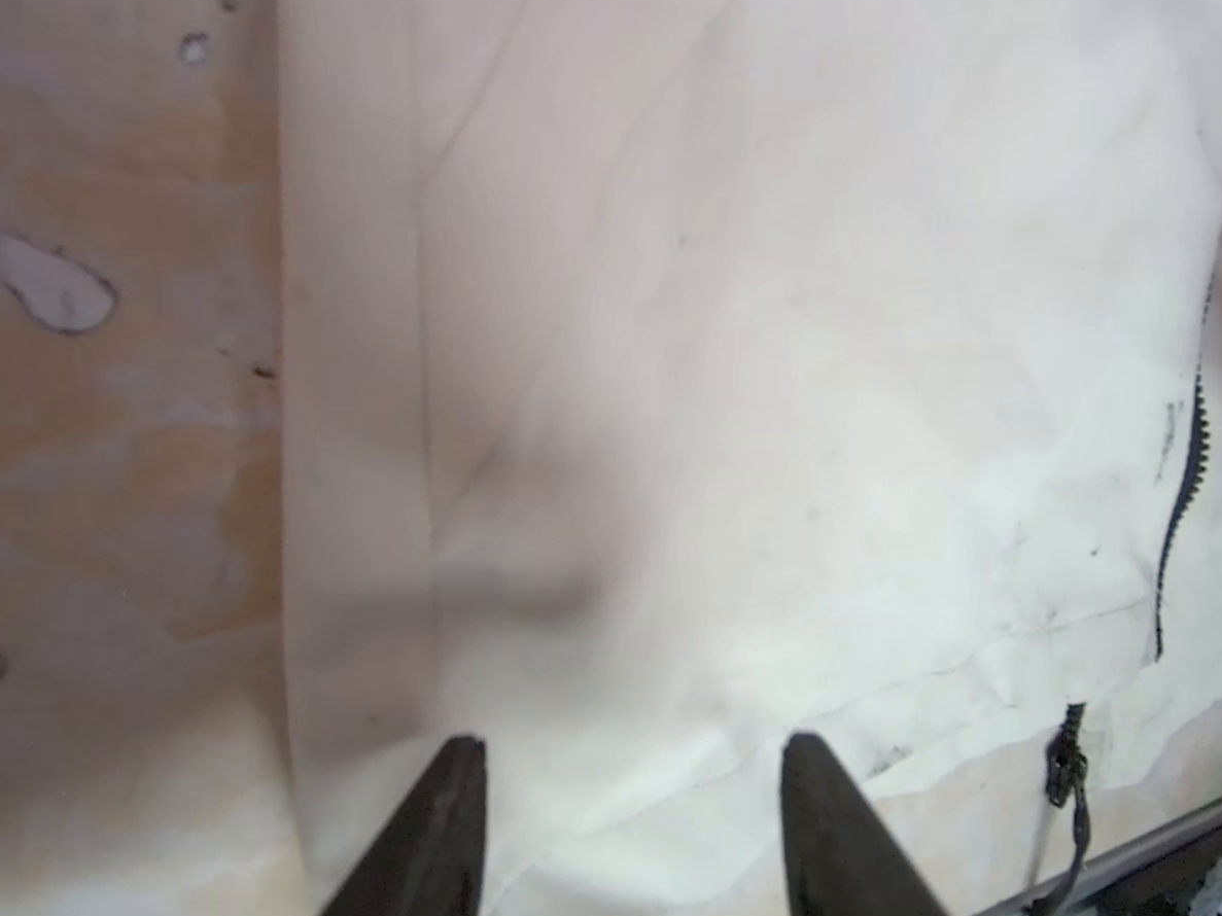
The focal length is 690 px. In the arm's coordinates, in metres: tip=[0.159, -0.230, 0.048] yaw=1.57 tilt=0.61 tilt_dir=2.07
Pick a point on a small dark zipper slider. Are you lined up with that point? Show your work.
Small dark zipper slider: pixel (1063, 770)
Spot straight below the gripper: (543, 668)
Gap right in the image ≈ 0.187 m
Gap up in the image ≈ -0.097 m
Image right, in the arm's axes = (cos(yaw), sin(yaw)) = (cos(1.57), sin(1.57)) = (0.001, 1.000)
Image up, in the arm's axes = (-sin(yaw), cos(yaw)) = (-1.000, 0.001)
Move = gap right × image right + gap up × image up = 0.187 × (0.001, 1.000) + (-0.097) × (-1.000, 0.001) = (0.097, 0.187) m
New position = tip + move = (0.159, -0.230) + (0.097, 0.187) = (0.256, -0.043) m
Length of the move = √(0.097² + 0.187²) = 0.211 m
Lined up (within 0.02 m)? 0.211 ≥ 0.02, so no
